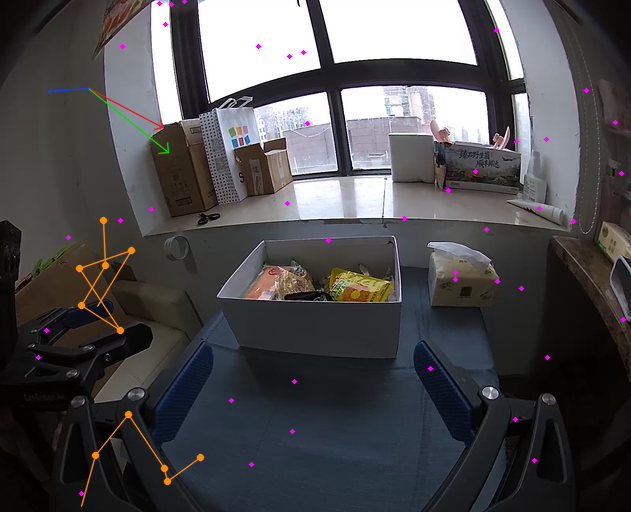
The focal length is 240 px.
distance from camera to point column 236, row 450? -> 25.9 centimeters
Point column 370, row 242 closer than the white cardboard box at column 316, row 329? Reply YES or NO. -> NO
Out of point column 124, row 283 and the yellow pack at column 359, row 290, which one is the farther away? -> Point column 124, row 283
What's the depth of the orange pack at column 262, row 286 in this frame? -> 44.7 centimeters
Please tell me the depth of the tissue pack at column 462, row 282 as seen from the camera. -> 38.7 centimeters
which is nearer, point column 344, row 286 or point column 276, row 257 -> Point column 344, row 286
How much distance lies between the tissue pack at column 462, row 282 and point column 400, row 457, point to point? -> 31.8 centimeters
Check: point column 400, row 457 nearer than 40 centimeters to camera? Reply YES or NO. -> YES
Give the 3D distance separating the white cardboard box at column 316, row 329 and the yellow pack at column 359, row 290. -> 10.4 centimeters
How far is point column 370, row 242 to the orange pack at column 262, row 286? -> 22.9 centimeters
